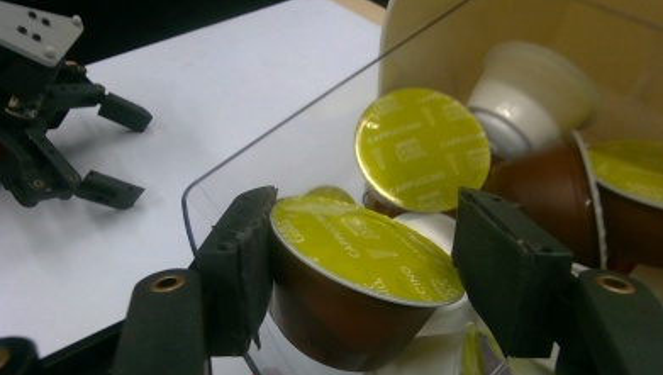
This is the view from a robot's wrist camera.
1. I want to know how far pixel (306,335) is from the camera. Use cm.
~8.6 centimeters
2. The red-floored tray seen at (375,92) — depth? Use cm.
I don't see the red-floored tray anywhere in the frame.
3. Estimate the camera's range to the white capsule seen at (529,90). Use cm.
~14.1 centimeters
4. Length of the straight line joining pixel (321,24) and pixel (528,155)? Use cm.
~41.3 centimeters
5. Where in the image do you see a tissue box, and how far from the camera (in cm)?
I can't find the tissue box in this picture.
